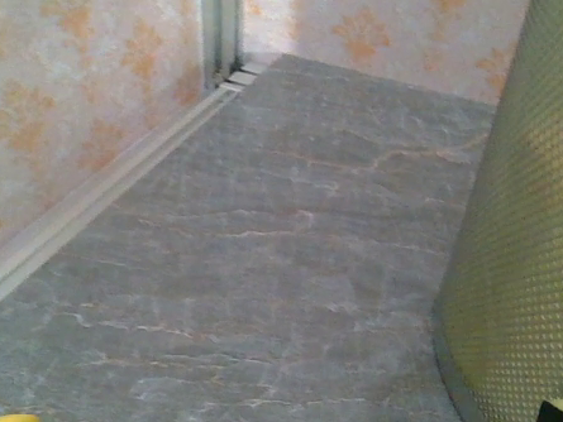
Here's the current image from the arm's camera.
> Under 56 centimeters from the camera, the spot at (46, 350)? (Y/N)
Y
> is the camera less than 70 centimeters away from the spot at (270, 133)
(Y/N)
Y
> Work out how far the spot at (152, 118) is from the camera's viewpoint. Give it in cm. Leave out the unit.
49.0
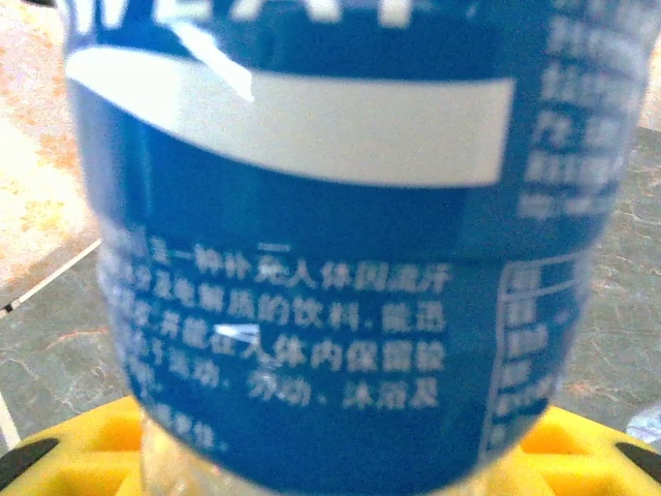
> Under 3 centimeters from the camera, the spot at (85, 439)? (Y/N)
N
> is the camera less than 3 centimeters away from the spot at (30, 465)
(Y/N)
N
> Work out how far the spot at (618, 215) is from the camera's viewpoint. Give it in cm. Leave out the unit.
41.0
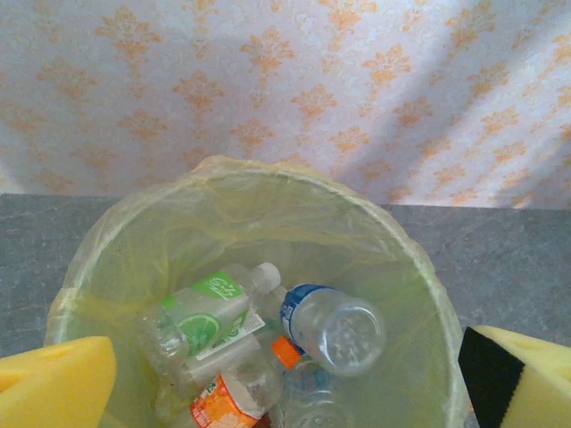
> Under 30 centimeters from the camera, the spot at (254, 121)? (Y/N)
N
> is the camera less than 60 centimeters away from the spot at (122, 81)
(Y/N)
Y
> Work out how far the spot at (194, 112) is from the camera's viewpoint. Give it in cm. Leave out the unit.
44.0
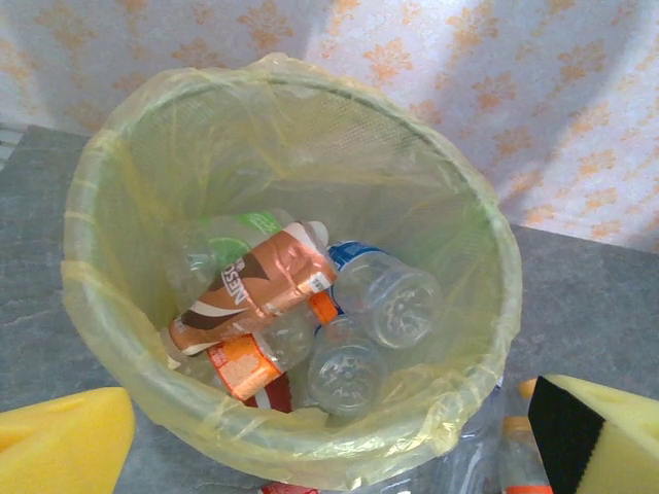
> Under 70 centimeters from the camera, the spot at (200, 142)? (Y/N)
Y
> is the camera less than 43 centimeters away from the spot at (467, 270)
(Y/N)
Y
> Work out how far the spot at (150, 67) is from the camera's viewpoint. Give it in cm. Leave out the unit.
48.1
